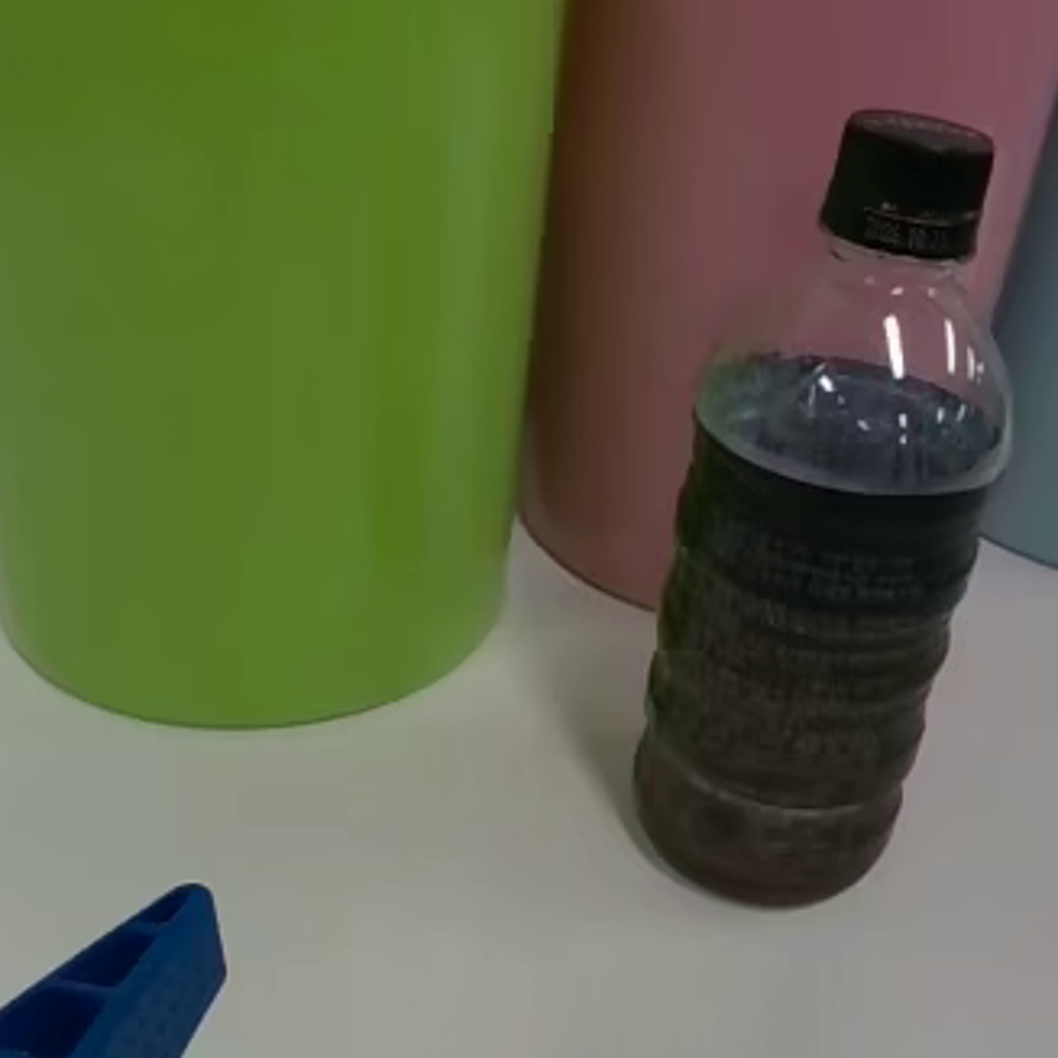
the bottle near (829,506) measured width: 64 mm.
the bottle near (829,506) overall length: 183 mm.
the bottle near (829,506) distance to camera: 254 mm.
